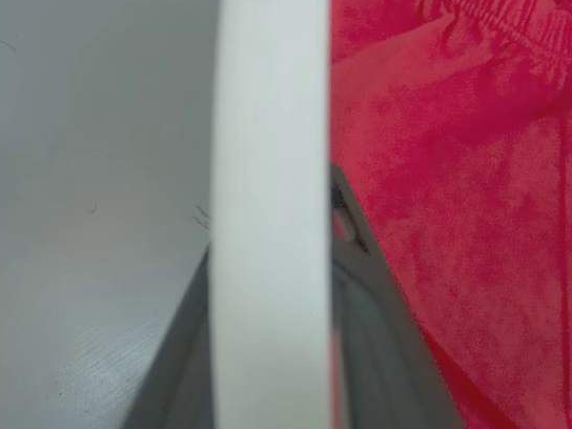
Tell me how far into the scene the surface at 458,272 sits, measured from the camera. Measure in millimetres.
126 millimetres
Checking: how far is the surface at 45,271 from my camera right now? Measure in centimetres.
20.5 centimetres
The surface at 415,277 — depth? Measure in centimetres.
12.9 centimetres
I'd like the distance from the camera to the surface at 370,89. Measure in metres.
0.135 metres
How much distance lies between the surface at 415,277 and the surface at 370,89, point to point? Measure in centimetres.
5.0 centimetres
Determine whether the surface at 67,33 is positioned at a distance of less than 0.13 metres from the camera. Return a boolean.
False
